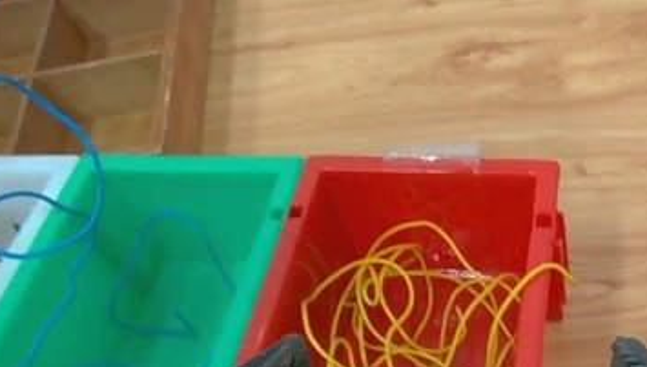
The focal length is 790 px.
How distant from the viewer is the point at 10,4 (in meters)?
0.602

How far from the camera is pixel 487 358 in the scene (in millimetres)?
350

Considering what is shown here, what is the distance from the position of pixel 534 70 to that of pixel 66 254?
0.947ft

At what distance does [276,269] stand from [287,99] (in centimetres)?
21.6

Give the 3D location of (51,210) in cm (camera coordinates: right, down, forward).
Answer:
(-12.5, 1.4, 40.8)

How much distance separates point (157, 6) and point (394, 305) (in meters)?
0.322

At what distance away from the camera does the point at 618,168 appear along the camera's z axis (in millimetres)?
420

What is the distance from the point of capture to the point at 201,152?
1.736ft

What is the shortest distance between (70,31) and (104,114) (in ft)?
0.251

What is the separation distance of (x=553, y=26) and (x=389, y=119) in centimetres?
12.8

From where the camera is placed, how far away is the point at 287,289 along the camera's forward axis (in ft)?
1.109

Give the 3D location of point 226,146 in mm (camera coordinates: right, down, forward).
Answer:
(-57, -22, 527)

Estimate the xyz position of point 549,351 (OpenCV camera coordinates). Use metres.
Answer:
(0.109, 0.081, 0.362)

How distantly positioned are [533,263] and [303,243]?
10.3cm

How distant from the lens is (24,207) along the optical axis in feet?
1.500

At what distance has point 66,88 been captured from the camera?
1.786 ft

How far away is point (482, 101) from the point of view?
1.597 ft

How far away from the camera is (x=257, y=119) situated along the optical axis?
53.4cm
